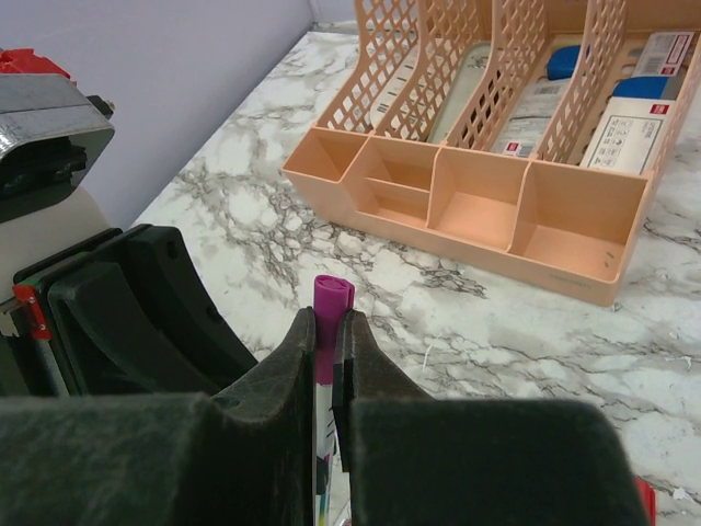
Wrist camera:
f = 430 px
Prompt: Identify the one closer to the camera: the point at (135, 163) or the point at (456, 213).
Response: point at (456, 213)

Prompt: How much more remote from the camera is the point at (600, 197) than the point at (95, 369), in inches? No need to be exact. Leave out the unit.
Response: 7

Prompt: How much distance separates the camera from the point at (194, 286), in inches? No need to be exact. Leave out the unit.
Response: 7

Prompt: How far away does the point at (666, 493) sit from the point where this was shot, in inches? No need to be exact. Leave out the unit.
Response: 11

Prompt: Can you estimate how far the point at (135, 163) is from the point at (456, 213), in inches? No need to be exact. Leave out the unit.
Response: 21

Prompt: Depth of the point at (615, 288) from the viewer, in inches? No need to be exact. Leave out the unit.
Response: 13

